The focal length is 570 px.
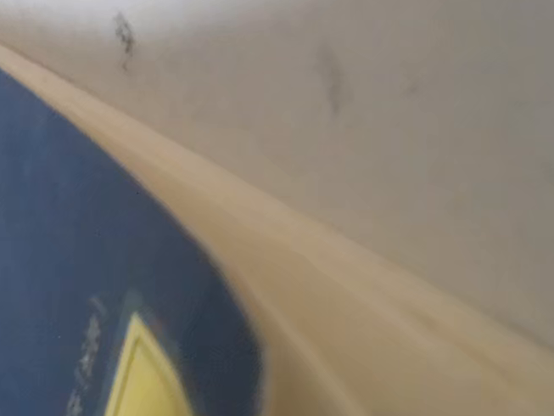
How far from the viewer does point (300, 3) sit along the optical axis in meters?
0.086

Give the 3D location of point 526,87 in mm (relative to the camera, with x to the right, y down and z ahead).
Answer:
(24, -11, 75)

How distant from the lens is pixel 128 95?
0.322 ft

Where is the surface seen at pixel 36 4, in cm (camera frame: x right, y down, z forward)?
(-4.7, -3.8, 11.0)

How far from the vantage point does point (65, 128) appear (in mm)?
98

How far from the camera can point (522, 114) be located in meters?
0.075

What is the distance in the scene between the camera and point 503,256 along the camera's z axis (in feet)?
0.249

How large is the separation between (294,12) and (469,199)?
3.2cm

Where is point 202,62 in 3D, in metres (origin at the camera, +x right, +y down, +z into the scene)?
(-0.012, -0.020, 0.092)

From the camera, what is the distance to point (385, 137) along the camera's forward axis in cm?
8.1

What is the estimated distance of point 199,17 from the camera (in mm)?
92

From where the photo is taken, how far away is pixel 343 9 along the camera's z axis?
0.083 m

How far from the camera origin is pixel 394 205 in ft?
0.265
